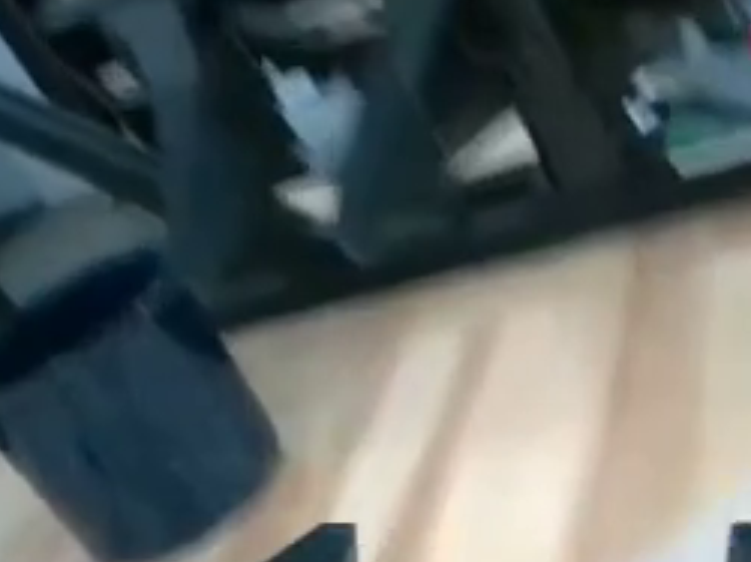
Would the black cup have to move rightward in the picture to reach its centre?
yes
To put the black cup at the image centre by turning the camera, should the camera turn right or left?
left
